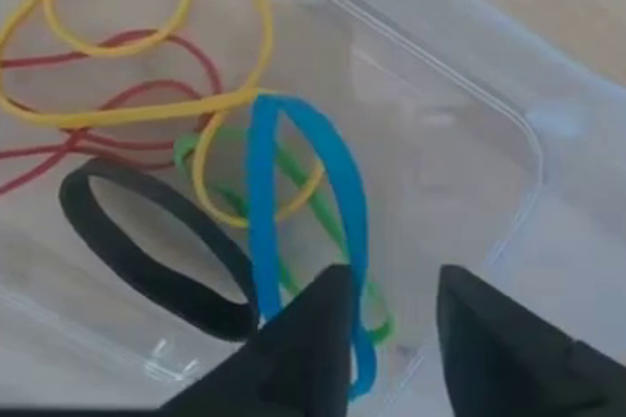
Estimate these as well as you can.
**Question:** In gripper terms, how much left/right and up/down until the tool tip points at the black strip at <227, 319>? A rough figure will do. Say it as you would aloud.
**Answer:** Left thirty-nine millimetres; down twenty-four millimetres

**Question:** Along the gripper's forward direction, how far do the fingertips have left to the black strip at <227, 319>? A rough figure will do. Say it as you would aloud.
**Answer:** Twenty-five millimetres

